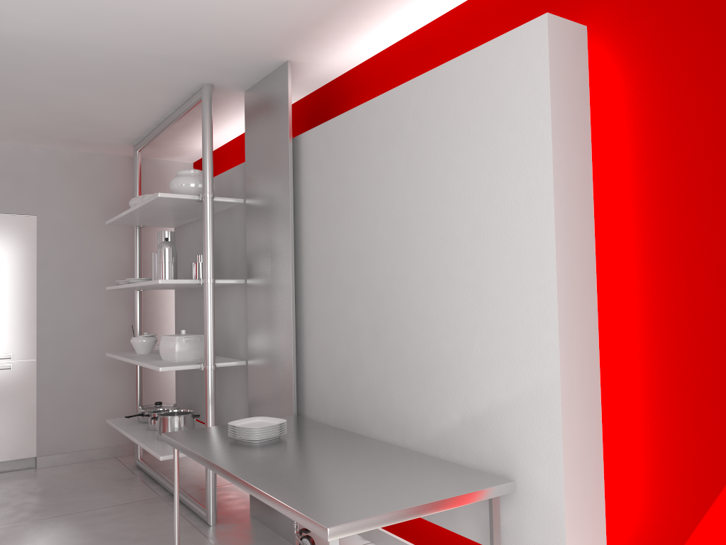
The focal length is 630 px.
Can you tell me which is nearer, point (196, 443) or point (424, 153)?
point (424, 153)

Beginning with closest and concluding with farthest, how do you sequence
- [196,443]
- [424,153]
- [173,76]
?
[424,153]
[196,443]
[173,76]

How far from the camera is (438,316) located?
2.47 meters

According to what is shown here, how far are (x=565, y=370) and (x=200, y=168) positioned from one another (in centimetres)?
443

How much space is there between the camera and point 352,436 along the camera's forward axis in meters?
2.80

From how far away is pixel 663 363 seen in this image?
6.59ft

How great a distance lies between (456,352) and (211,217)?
1944 mm

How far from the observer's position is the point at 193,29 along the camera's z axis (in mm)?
3017

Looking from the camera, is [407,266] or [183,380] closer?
[407,266]

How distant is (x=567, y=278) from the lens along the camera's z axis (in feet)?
6.63

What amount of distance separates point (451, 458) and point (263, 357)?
157 cm

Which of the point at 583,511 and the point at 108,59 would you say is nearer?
the point at 583,511

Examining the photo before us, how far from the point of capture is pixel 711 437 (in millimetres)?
1882

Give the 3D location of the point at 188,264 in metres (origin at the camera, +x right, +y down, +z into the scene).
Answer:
(-1.39, -0.07, 5.01)

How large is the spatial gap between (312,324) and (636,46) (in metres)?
1.99

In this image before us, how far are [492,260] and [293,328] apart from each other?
145 cm

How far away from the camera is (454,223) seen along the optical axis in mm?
2394

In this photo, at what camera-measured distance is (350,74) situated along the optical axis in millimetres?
3583

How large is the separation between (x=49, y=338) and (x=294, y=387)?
2.82 m

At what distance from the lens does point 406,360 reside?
2638 millimetres

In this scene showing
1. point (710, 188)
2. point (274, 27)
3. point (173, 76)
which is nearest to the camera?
point (710, 188)

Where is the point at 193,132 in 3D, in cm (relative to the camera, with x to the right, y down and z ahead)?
(-130, -107, 482)

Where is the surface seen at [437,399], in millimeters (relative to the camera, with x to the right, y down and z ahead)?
(291, 498, 2473)
